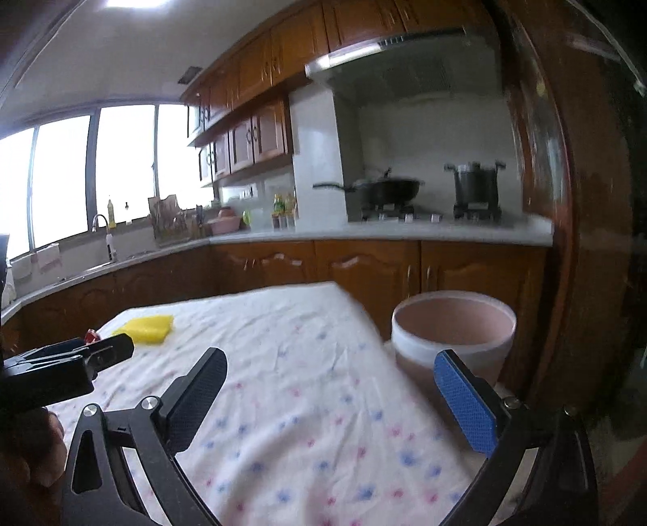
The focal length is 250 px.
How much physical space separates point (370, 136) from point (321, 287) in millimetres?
1136

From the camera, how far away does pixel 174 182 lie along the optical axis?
1.853m

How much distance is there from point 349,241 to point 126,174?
1.993 m

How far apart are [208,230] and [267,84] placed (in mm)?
1267

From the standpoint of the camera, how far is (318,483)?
144 mm

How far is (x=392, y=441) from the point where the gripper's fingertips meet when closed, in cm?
12.8

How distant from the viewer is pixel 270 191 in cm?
186.7

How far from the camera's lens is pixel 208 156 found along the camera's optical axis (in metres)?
1.787

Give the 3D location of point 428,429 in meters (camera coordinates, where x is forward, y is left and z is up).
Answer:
(0.182, -0.090, -0.137)

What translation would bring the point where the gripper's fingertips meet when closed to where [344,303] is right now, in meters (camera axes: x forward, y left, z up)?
(0.369, -0.031, -0.015)

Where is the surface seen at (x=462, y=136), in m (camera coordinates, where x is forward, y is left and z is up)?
(1.020, -0.705, 0.747)

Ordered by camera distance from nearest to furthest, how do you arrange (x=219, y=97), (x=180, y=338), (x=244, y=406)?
(x=244, y=406)
(x=180, y=338)
(x=219, y=97)

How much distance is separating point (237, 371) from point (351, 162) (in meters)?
1.251

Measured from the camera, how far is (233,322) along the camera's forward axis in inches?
18.43

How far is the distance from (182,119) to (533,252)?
2.799 metres

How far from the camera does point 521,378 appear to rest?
0.683 metres

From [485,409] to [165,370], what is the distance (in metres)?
0.398

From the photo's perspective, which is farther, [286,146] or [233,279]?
[233,279]

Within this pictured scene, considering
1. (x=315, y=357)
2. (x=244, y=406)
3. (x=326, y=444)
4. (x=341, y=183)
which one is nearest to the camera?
(x=326, y=444)

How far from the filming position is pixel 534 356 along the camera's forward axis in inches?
25.52

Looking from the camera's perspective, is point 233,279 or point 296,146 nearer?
point 296,146

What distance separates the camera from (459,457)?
0.475 ft

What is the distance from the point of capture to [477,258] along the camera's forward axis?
702 millimetres

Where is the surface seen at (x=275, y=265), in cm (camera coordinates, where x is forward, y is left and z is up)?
(123.1, 26.6, 6.4)

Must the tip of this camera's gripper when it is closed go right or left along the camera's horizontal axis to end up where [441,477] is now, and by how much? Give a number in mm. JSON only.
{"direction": "right", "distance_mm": 85}

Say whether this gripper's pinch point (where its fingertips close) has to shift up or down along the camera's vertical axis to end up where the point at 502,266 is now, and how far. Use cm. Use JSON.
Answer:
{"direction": "up", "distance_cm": 7.4}

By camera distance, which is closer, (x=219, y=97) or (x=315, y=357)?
(x=315, y=357)
